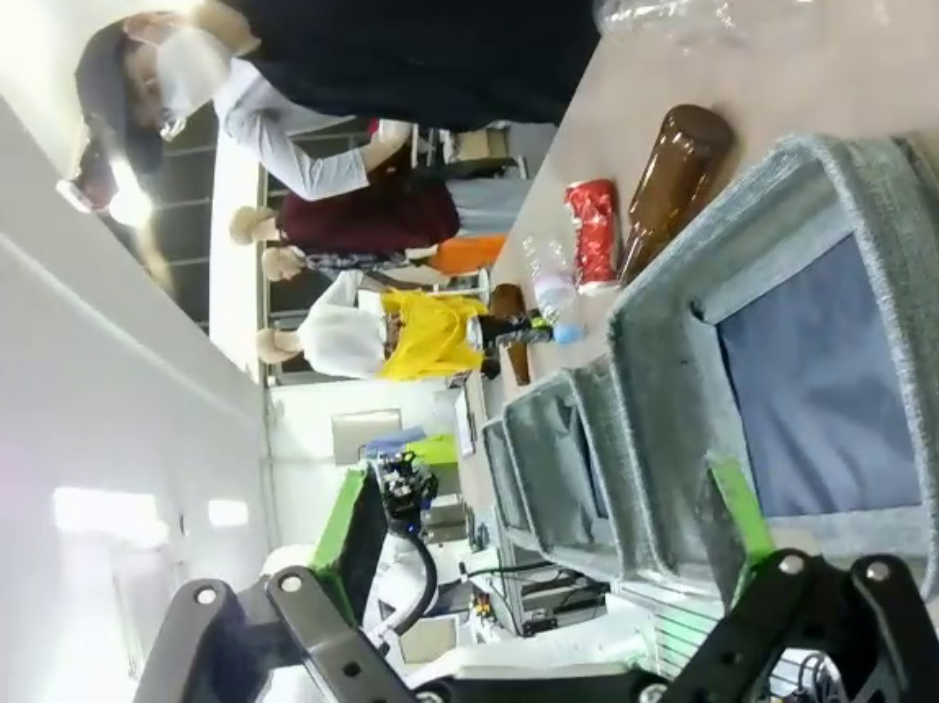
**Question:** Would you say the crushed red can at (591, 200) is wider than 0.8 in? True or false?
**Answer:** true

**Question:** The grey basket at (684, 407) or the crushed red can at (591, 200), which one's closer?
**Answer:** the grey basket

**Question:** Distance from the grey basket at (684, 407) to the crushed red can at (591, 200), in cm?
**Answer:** ~26.2 cm

